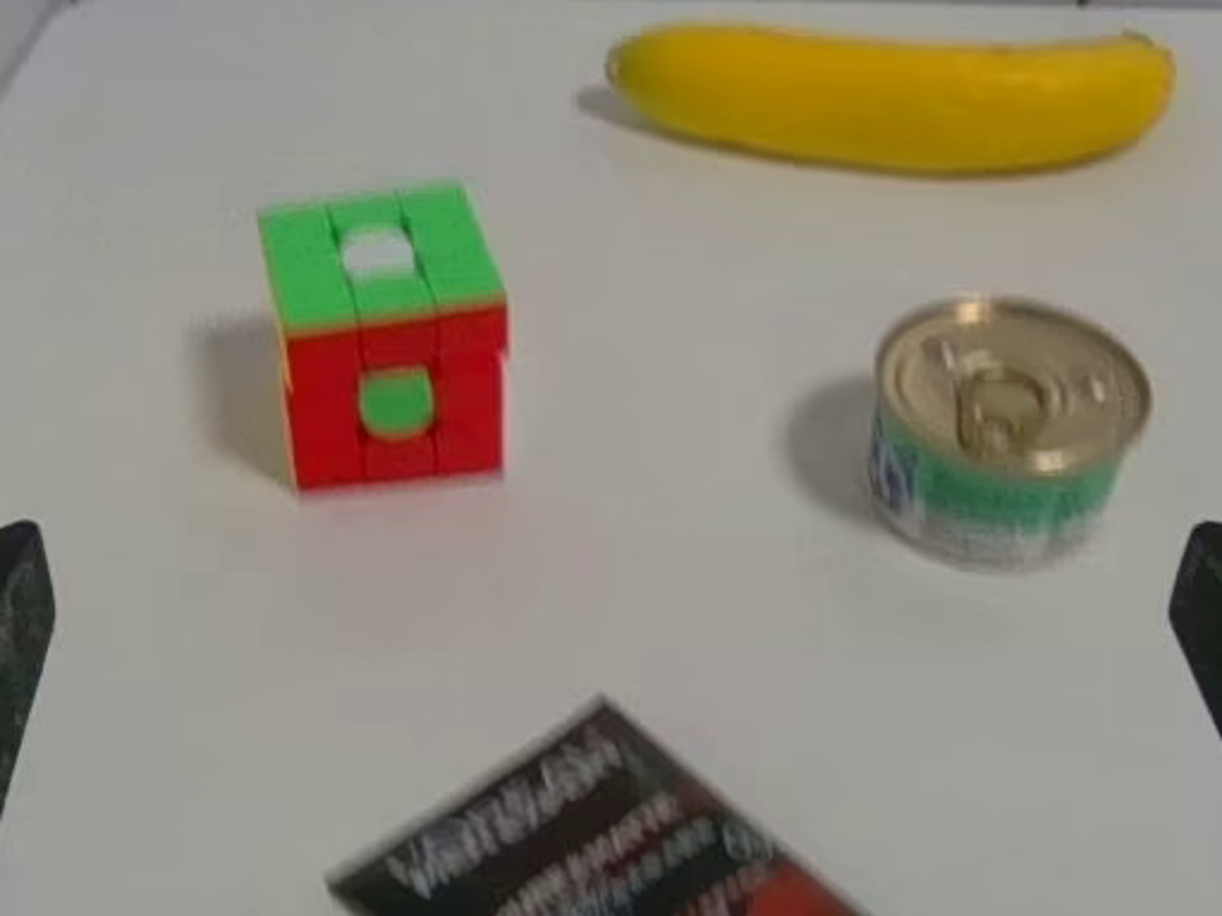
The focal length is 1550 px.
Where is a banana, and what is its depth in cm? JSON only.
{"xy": [811, 96], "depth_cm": 49.7}
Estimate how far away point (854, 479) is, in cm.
40.6
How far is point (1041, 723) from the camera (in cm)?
35.0
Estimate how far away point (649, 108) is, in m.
0.525
